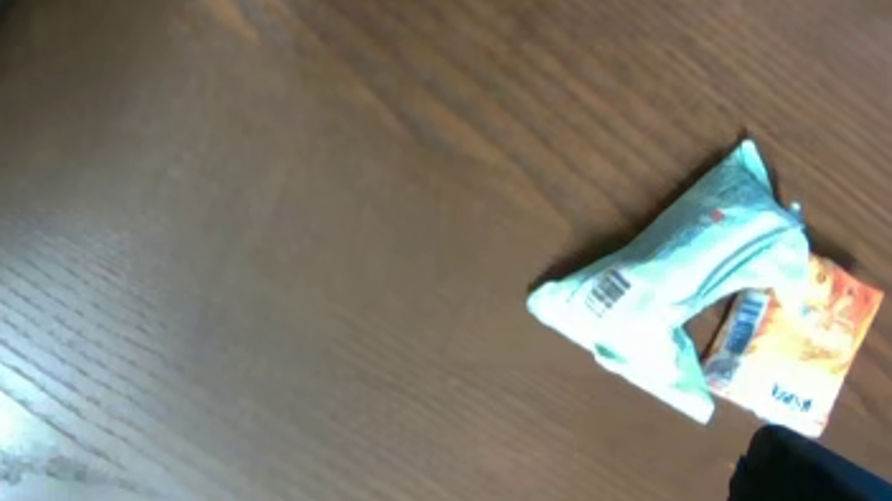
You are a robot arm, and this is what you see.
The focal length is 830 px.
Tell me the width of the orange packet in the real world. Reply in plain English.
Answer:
Looks like 56 mm.
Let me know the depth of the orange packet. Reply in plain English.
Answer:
I'd say 357 mm.
